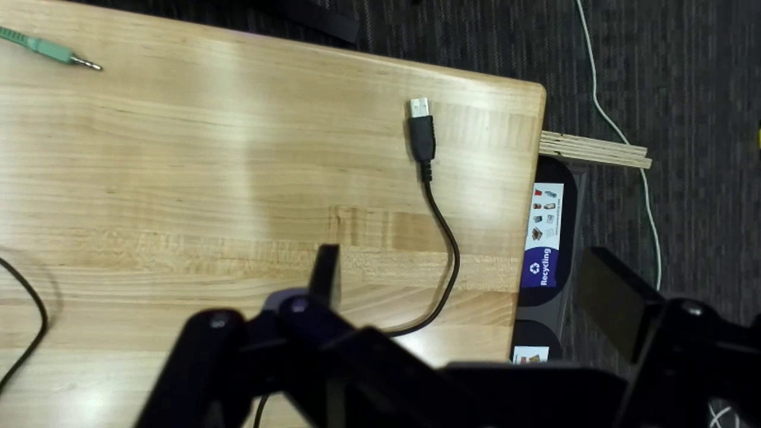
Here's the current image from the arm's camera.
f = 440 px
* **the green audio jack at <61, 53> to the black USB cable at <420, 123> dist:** 22 cm
